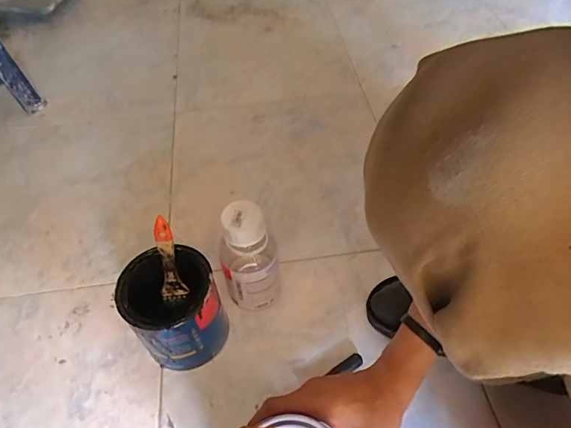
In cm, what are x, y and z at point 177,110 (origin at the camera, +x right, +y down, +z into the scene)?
(-22.1, -21.4, 89.6)

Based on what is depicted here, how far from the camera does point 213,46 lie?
3.429ft

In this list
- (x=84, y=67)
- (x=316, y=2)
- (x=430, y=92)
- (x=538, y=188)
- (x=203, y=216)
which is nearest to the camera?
(x=538, y=188)

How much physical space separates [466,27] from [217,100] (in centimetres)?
65.2

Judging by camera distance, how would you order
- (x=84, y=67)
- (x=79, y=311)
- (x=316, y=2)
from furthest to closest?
(x=316, y=2) → (x=84, y=67) → (x=79, y=311)

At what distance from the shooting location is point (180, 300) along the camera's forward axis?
0.544m

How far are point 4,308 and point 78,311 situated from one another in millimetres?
108

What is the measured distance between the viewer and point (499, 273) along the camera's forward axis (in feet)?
0.504

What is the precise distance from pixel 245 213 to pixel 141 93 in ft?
1.819

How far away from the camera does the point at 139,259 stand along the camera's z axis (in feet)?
1.697

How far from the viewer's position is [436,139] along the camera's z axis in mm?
162

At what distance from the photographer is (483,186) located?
14.4 centimetres

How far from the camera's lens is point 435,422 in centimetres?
50.7

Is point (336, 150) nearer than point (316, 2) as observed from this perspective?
Yes

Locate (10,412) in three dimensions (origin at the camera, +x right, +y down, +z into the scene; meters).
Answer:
(-0.339, 0.245, 0.535)

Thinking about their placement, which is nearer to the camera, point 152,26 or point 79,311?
point 79,311

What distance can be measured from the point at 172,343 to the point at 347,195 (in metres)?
0.374

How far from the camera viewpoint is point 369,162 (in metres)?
0.203

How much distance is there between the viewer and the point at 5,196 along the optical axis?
74.9 cm

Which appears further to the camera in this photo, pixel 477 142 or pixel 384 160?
pixel 384 160

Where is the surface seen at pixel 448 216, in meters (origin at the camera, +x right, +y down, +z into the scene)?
(0.058, 0.001, 0.155)

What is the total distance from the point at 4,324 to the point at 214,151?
0.421 meters
